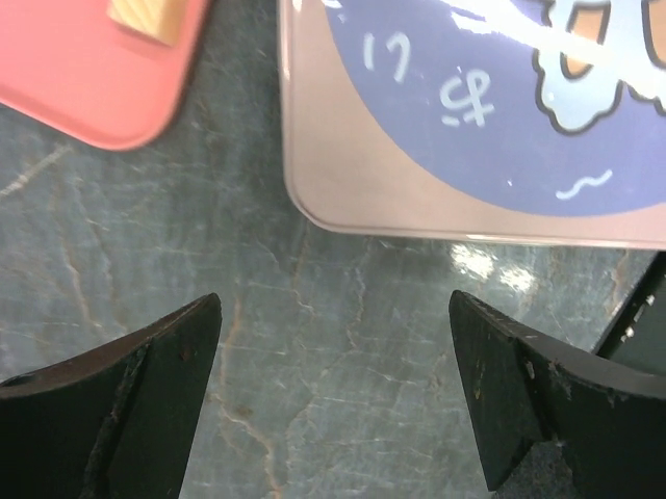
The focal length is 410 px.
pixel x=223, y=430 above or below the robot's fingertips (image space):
below
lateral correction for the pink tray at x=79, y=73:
left
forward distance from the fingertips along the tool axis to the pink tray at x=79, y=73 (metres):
0.107
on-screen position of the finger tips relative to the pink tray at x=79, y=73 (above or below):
below
